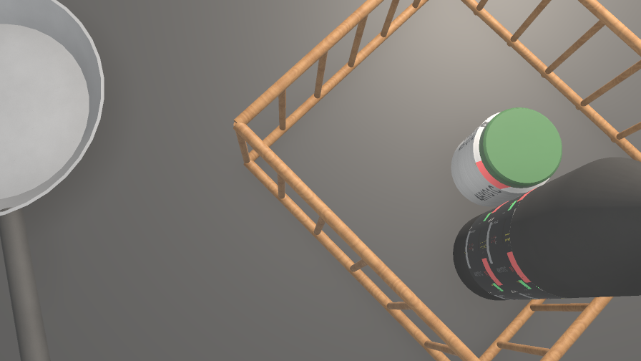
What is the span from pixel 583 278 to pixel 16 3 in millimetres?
575

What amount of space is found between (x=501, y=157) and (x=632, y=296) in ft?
0.737

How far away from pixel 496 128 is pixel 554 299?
19.6 centimetres

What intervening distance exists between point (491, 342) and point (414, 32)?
333 mm

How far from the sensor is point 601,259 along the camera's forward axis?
0.352m

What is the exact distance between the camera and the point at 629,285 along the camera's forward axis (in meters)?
0.356

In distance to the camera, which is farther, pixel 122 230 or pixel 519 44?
pixel 519 44

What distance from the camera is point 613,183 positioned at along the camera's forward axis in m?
0.350

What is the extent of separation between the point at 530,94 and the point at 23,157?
528 millimetres

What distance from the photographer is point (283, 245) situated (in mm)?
591

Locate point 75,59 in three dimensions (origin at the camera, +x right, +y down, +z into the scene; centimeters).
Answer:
(-25.3, -12.4, 61.4)

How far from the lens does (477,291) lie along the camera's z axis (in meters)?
0.577

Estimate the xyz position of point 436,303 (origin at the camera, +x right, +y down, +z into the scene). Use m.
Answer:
(0.115, 0.121, 0.588)

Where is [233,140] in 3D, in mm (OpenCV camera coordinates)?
(-89, -41, 611)

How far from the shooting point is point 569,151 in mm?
630

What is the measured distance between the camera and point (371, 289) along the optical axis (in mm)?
576

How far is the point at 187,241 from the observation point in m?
0.587

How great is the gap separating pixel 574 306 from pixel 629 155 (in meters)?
0.219

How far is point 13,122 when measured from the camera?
59.7cm
